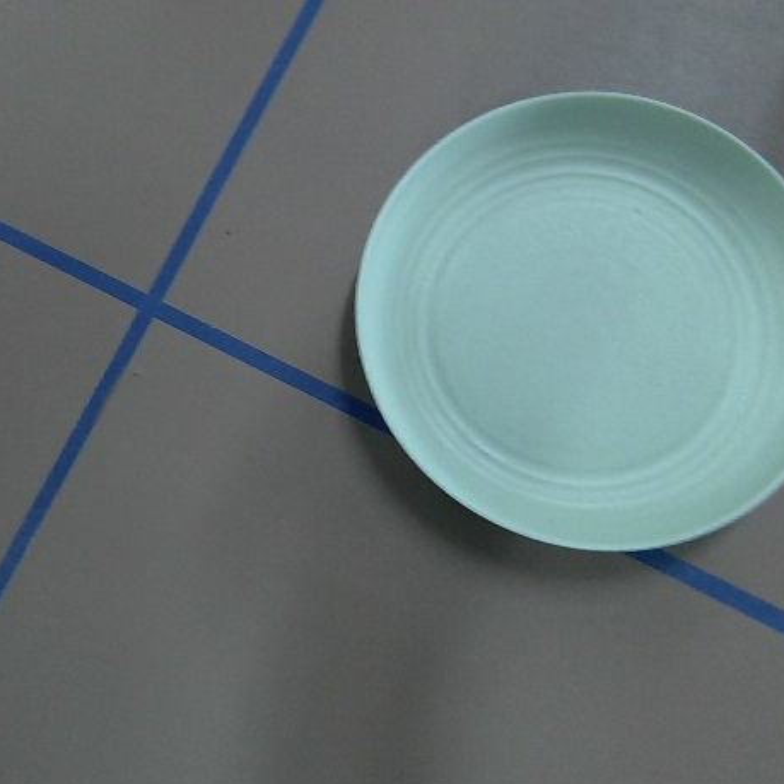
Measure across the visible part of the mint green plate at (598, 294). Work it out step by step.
Real size ≈ 23.2 cm
Edge pixels: (598, 93), (598, 549)
Apparent size = 549 − 93 = 456 px
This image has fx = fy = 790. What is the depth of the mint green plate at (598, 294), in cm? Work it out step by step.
Distance from the camera = focal length × real size / apparent size = 790 × 23.2 / 456 = 40.2 cm
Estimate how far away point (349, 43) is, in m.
0.456
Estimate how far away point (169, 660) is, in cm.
41.9
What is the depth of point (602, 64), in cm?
43.4
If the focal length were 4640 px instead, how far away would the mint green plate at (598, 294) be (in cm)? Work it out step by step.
Distance from the camera = focal length × real size / apparent size = 4640 × 23.2 / 456 = 236.1 cm
